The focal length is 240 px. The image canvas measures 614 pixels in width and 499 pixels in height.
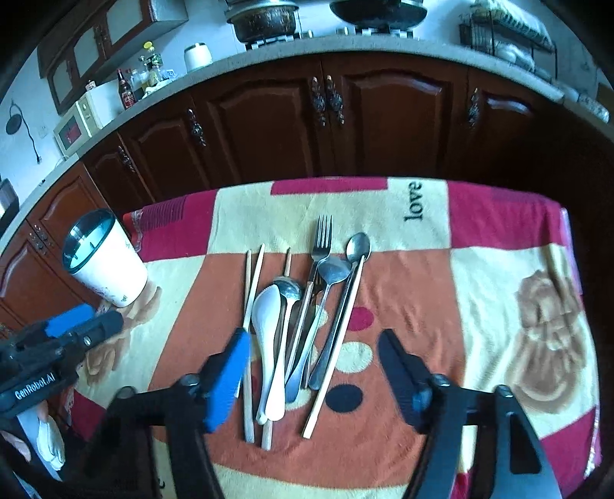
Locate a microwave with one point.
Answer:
[76, 122]

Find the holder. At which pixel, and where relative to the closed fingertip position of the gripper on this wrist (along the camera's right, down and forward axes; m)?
(108, 269), offset (-0.289, -0.041, 0.119)

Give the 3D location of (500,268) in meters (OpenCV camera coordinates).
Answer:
(0.250, -0.006, 0.235)

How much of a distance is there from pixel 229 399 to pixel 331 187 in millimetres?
282

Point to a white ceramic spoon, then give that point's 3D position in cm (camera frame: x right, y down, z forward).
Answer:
[268, 318], at (-3.9, 4.4, 22.6)

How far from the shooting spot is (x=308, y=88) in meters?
0.492

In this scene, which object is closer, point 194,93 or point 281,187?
point 281,187

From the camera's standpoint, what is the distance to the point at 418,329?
21.9 centimetres

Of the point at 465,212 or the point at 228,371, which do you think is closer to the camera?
the point at 228,371

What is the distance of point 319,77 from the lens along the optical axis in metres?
0.463

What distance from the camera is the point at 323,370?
0.208 meters

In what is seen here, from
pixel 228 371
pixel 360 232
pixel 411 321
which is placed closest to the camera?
pixel 228 371

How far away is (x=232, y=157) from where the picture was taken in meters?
0.697

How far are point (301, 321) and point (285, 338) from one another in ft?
0.079

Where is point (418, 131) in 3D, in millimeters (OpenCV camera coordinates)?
(315, -404, 539)

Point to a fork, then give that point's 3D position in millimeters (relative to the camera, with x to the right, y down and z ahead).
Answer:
(321, 245), at (15, -34, 295)

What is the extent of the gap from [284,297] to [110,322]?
0.555 ft

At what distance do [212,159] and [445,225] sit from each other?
0.753 metres

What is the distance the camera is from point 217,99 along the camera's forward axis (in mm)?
527

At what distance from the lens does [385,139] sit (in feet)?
1.919

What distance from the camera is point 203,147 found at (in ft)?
2.189
